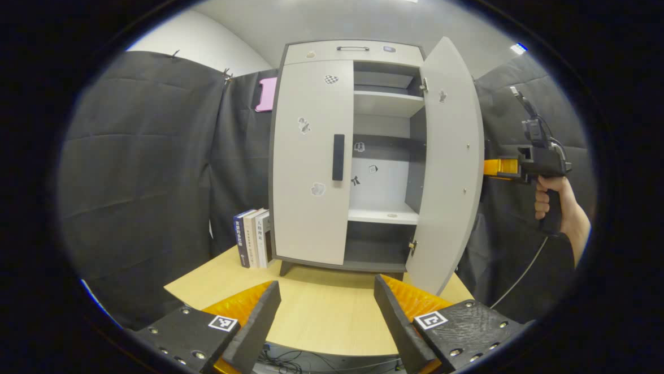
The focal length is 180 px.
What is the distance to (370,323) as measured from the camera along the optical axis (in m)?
0.397

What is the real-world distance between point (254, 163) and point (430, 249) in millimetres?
1064

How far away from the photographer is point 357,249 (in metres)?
0.732

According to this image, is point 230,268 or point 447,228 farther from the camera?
point 230,268

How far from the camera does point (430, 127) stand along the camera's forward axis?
46.2 cm

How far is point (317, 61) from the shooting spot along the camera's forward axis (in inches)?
19.46

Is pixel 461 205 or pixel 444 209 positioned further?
pixel 444 209

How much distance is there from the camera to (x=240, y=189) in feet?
3.519

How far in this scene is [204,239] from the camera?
93.9 centimetres

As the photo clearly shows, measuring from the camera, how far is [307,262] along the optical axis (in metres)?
0.624

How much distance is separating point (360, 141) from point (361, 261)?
576 millimetres

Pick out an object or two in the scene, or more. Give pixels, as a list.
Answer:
- shoe cabinet [325,55]

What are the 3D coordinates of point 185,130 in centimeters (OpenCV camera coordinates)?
(-88.5, -40.4, 77.5)

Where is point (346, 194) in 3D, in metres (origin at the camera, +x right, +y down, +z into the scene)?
(0.045, 0.028, 0.552)

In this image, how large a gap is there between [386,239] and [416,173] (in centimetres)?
37.6

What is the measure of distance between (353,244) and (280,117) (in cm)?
66.0

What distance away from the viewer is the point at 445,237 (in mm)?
356

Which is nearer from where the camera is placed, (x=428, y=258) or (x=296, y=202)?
(x=428, y=258)
